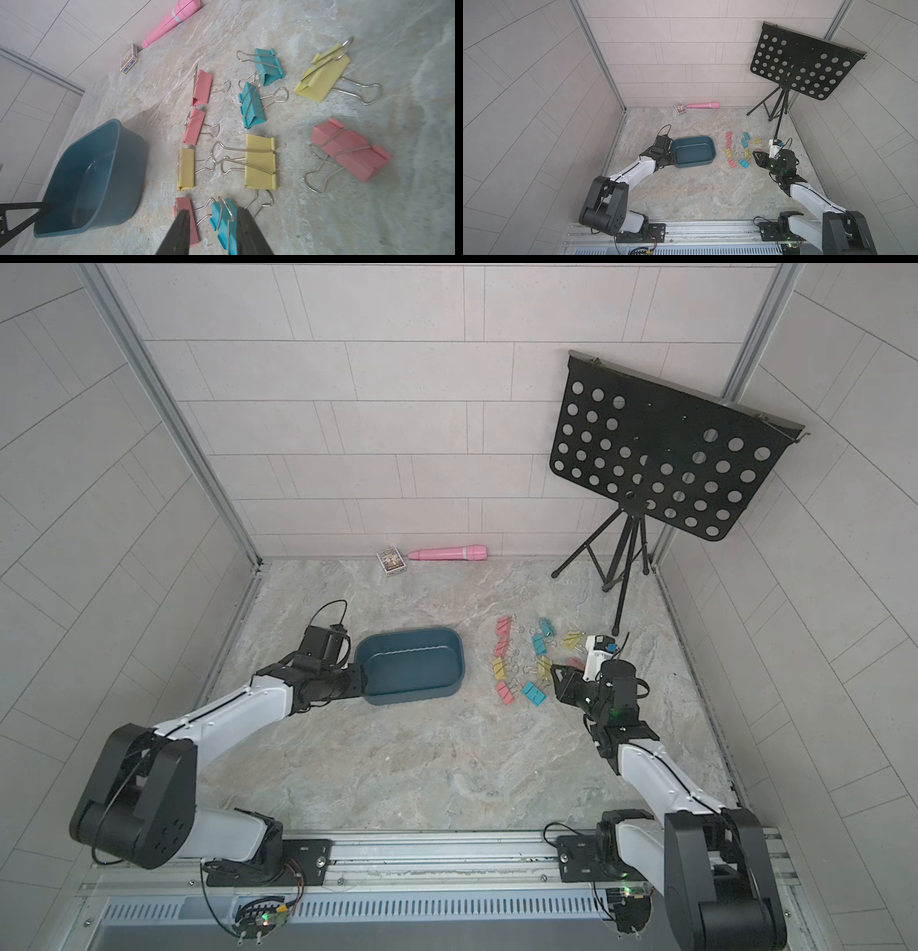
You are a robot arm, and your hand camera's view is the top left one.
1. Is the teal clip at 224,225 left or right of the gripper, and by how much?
Right by 1 centimeter.
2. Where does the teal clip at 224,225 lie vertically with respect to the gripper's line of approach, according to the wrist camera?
Down by 8 centimeters.
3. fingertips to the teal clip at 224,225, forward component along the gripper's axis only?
Roughly 5 centimeters.
